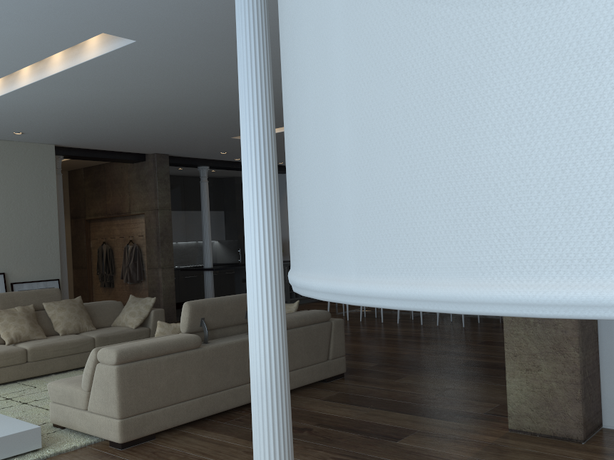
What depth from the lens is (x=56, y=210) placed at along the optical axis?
9562 millimetres

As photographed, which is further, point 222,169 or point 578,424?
point 222,169

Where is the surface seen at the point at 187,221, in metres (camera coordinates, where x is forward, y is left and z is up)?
(14.74, 2.75, 0.20)

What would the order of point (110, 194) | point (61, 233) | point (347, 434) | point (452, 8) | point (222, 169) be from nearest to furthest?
1. point (452, 8)
2. point (347, 434)
3. point (61, 233)
4. point (110, 194)
5. point (222, 169)

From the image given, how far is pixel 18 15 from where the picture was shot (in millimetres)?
4327

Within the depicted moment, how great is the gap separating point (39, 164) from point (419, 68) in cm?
992

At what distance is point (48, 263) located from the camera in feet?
30.9

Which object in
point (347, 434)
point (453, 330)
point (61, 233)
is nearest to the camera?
point (347, 434)

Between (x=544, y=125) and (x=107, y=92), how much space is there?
6.73 m

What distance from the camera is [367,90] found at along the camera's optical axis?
389 mm

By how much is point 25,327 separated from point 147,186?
4272mm

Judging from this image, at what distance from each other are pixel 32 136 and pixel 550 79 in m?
9.47

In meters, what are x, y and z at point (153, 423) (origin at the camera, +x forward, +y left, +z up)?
(4.60, 1.11, -1.40)

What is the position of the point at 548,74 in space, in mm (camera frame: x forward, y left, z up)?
(303, -117, 76)

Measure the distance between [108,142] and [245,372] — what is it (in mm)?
5608

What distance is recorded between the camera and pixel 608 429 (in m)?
4.24

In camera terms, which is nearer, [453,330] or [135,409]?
[135,409]

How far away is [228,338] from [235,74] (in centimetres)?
249

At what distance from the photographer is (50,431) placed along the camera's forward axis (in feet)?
16.0

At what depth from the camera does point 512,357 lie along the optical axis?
4.29 meters

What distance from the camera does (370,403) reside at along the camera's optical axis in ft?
17.3

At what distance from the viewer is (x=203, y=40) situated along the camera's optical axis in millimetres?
5011

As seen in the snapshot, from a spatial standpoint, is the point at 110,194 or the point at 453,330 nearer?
the point at 453,330
